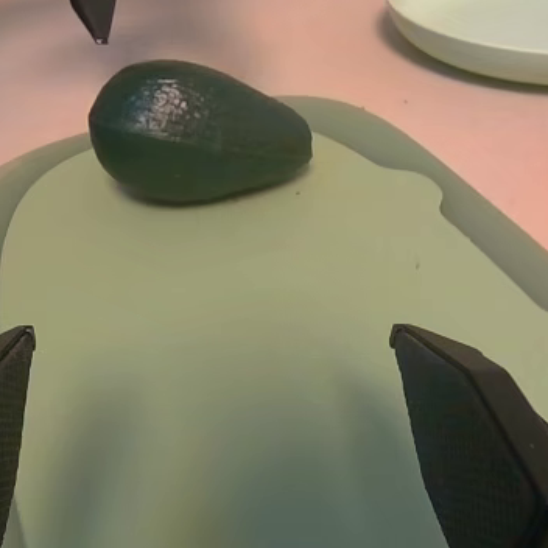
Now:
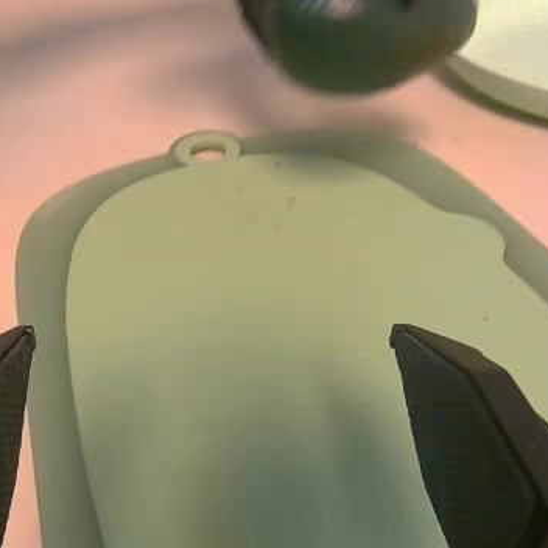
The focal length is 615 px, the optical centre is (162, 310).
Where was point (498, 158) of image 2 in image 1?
[441, 117]
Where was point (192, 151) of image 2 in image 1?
hidden
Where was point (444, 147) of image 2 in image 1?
[388, 109]
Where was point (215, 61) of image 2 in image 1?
[170, 40]
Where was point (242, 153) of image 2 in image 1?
hidden
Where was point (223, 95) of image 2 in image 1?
hidden
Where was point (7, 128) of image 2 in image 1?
out of view
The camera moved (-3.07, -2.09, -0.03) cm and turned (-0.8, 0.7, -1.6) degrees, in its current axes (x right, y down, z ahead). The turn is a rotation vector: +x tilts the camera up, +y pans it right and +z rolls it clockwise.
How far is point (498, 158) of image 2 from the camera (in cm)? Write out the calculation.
Match in image 1: (441, 117)
Lens distortion: small
Corrected for the turn = (441, 117) rotated by (0.8, -0.7, 1.6) degrees = (439, 116)
Parallax in x = 439 - 498 = -59 px
Pixels from centre = 439 - 162 = 277 px
Depth = (focal length * move right - pixels from centre * move ahead) / parallax = (615 * (-3.07) - 277 * (-0.03)) / (-59) = (-1888.05 - (-8.31)) / (-59) = -1879.74 / (-59) = 31.9 cm
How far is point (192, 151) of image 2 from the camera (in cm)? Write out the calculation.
Match in image 1: hidden, so can't triangulate
Depth ~ 34.1 cm
